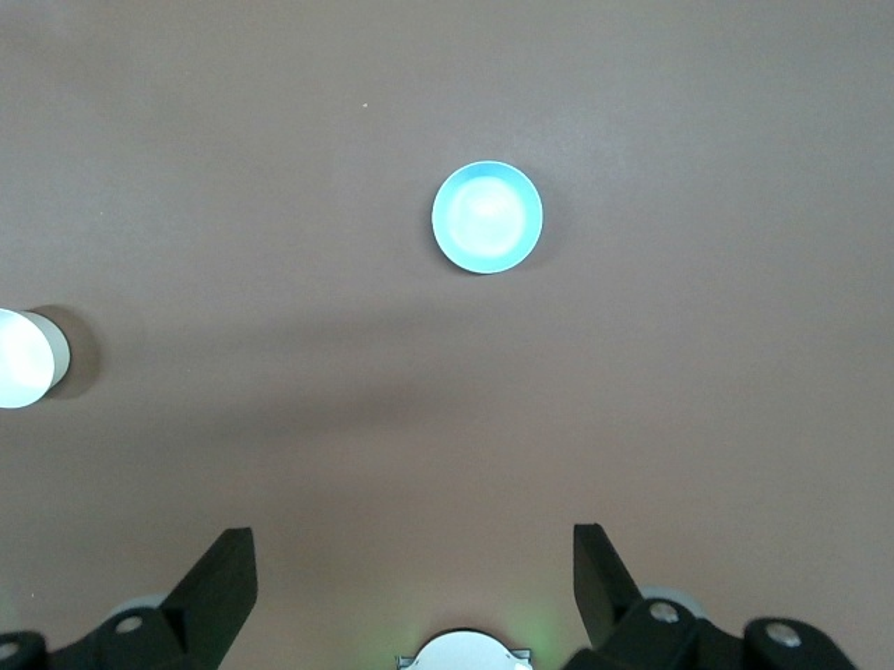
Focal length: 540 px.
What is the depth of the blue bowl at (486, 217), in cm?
59.3
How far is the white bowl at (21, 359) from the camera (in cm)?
63.2
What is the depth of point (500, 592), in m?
0.724
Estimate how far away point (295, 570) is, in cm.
72.4
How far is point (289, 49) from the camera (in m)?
0.596
